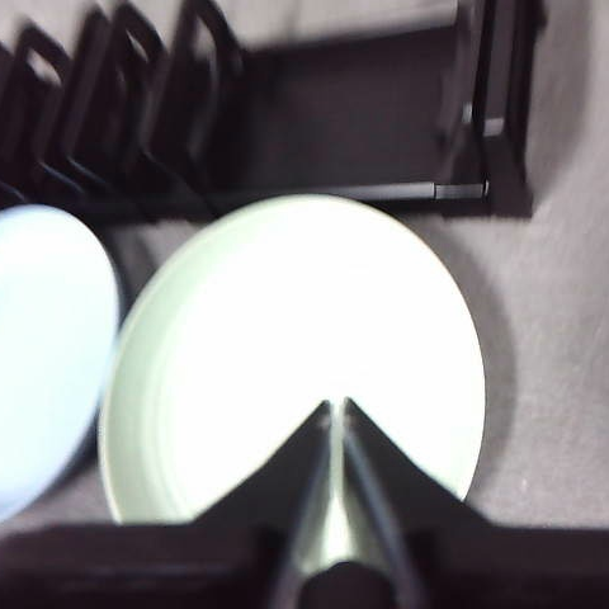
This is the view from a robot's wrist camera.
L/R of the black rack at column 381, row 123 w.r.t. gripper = Right.
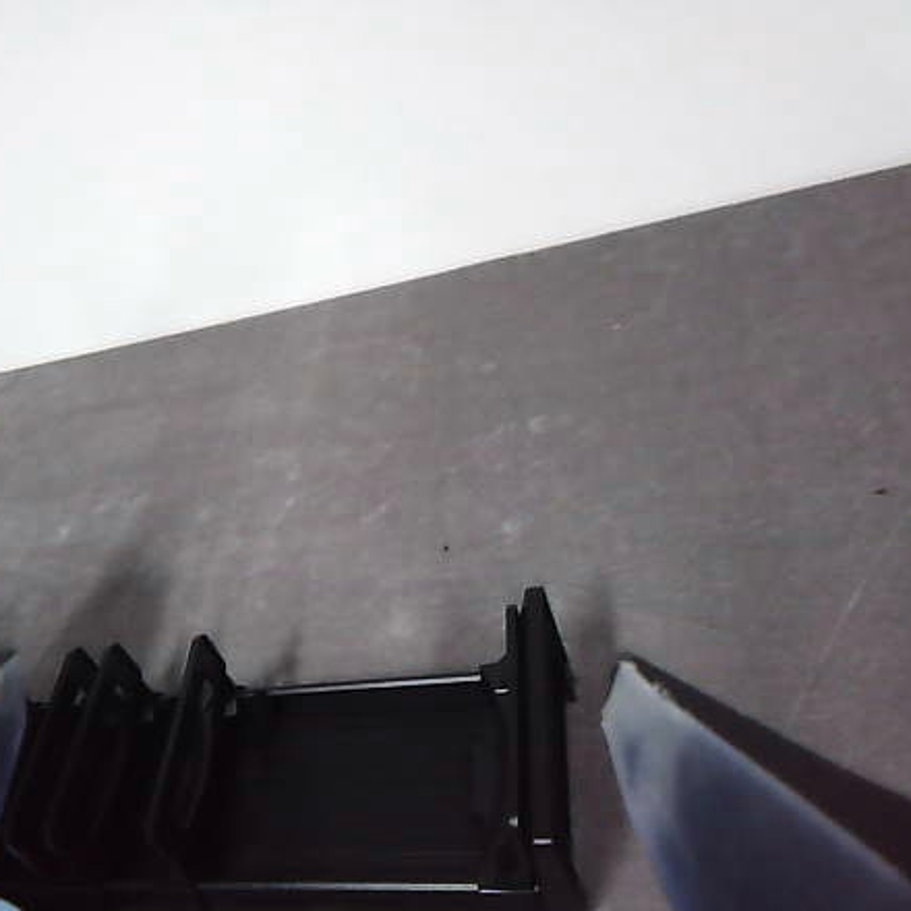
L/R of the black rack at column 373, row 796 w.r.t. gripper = Right.
